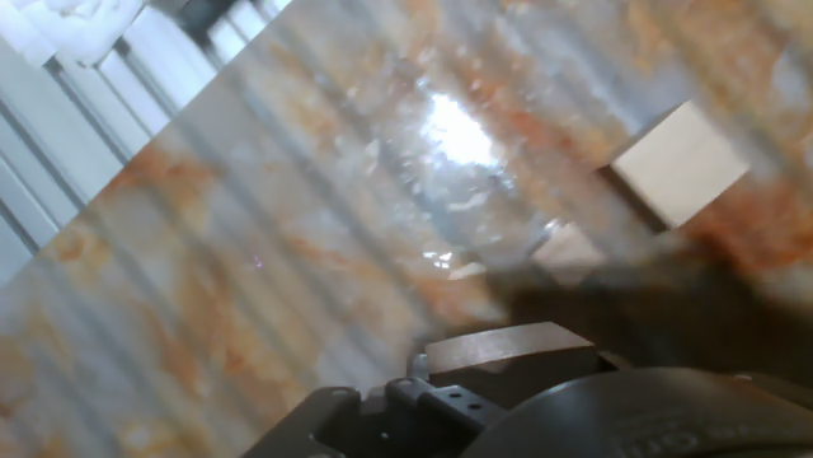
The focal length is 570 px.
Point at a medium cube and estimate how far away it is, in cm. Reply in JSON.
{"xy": [677, 162], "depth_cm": 30.4}
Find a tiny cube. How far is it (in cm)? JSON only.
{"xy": [568, 249], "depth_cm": 32.7}
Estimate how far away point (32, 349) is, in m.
0.393
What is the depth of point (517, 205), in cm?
35.9
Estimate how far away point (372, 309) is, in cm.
37.0
